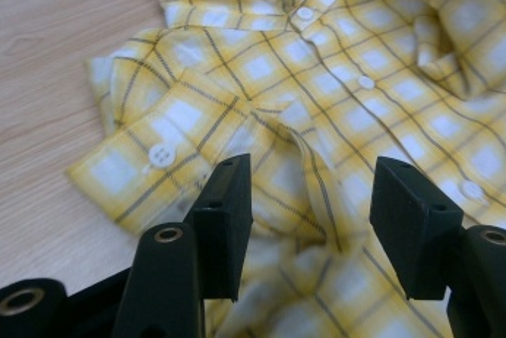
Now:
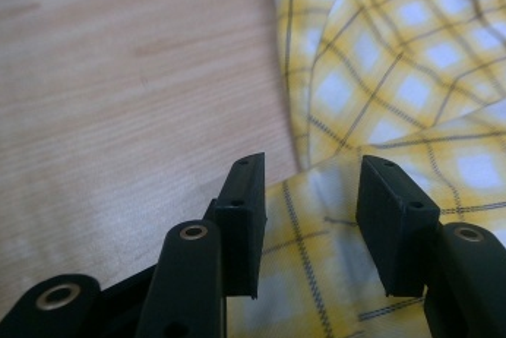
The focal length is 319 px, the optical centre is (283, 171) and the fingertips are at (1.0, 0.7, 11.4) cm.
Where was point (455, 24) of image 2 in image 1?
[299, 72]
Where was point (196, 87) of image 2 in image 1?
[43, 174]
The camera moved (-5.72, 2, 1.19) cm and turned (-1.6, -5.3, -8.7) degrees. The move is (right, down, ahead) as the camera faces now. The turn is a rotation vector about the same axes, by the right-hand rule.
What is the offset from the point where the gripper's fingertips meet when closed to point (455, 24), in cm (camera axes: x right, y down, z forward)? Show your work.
Same point in image 1: (299, 72)
Lens distortion: small
With the camera's turn undone = (299, 72) rotated by (1.6, 5.3, 8.7) degrees = (345, 67)
Parallax in x = 345 - 455 = -110 px
Pixels from centre = 345 - 283 = 62 px
Depth = (focal length · move right - pixels from centre · move ahead) / parallax = (319 · (-5.72) - 62 · 1.19) / (-110) = (-1824.68 - 73.78) / (-110) = -1898.46 / (-110) = 17.3 cm
Right of the camera = (x - centre x) · depth / focal length = (455 - 283) · 17.3 / 319 = 9.3 cm
Down from the camera = (y - centre y) · depth / focal length = (24 - 171) · 17.3 / 319 = -8.0 cm
Offset = (right, down, depth) - fingertips = (9.3, -8.0, 17.3) - (1.0, 0.7, 11.4) = (8.3, -8.7, 5.9) cm
Would the fingertips close on that exact spot? no
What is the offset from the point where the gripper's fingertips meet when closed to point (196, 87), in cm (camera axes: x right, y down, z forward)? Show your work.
Same point in image 1: (43, 174)
Lens distortion: small
With the camera's turn undone = (43, 174) rotated by (1.6, 5.3, 8.7) degrees = (89, 133)
Parallax in x = 89 - 196 = -107 px
Pixels from centre = 89 - 283 = -194 px
Depth = (focal length · move right - pixels from centre · move ahead) / parallax = (319 · (-5.72) - (-194) · 1.19) / (-107) = (-1824.68 - (-230.86)) / (-107) = -1593.82 / (-107) = 14.9 cm
Right of the camera = (x - centre x) · depth / focal length = (196 - 283) · 14.9 / 319 = -4.1 cm
Down from the camera = (y - centre y) · depth / focal length = (87 - 171) · 14.9 / 319 = -3.9 cm
Offset = (right, down, depth) - fingertips = (-4.1, -3.9, 14.9) - (1.0, 0.7, 11.4) = (-5.1, -4.6, 3.5) cm
Would the fingertips close on that exact spot? no
